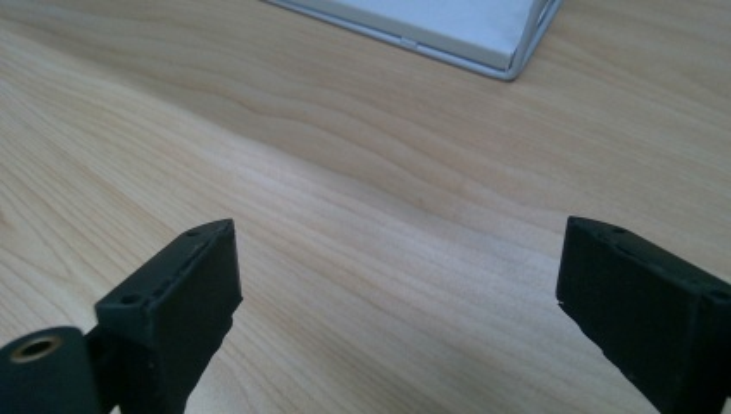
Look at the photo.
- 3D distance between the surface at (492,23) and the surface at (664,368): 6.9 in
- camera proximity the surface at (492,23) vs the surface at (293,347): The surface at (293,347)
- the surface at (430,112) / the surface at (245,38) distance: 4.8 in
